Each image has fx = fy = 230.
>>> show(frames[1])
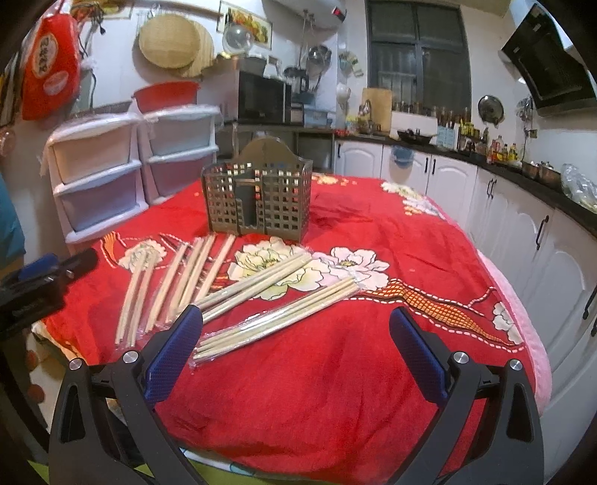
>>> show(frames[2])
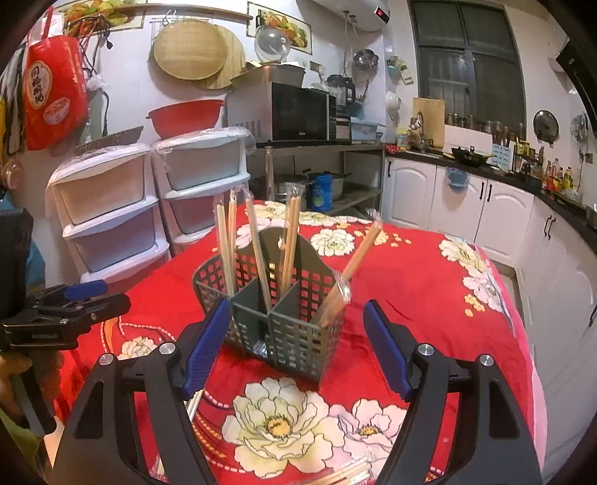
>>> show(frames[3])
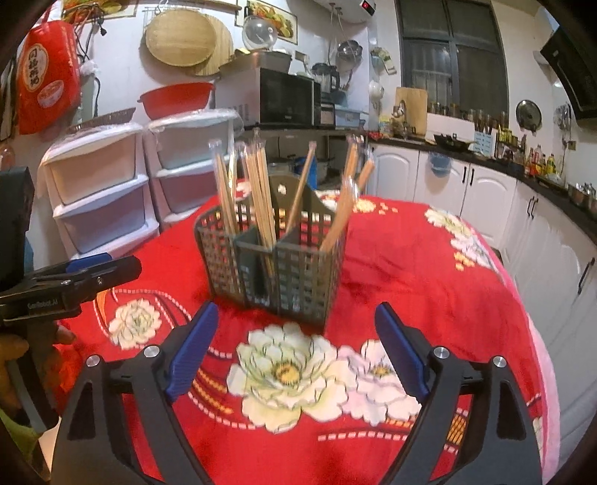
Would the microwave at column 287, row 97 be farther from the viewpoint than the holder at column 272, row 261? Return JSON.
{"value": true}
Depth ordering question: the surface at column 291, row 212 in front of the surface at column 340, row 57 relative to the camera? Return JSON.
{"value": true}
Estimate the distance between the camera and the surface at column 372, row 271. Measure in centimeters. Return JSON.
{"value_cm": 34.0}
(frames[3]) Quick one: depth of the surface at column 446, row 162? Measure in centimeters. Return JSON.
{"value_cm": 126.8}
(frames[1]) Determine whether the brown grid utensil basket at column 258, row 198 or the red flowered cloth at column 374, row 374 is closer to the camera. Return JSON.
{"value": "red flowered cloth"}
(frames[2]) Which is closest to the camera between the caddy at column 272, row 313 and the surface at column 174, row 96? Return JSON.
{"value": "caddy at column 272, row 313"}
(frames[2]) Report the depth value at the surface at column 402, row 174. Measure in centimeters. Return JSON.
{"value_cm": 157.1}
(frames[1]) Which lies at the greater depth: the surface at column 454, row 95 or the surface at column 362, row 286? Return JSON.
{"value": "surface at column 454, row 95"}
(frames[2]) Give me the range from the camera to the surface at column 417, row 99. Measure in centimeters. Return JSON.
{"value_cm": 160.7}
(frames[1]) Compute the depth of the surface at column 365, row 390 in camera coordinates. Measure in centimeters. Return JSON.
{"value_cm": 14.8}
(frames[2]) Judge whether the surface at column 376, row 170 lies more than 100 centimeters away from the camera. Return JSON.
{"value": true}
